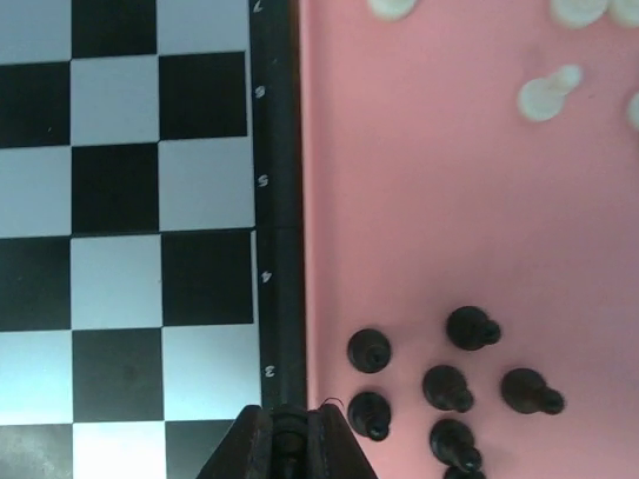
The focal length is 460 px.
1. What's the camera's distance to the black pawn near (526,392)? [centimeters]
Approx. 15.2 centimeters.
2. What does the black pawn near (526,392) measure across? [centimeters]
Approx. 1.4 centimeters.
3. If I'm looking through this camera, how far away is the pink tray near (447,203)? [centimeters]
Approx. 16.9 centimeters.
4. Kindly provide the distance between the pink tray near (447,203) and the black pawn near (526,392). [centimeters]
Approx. 7.0 centimeters.
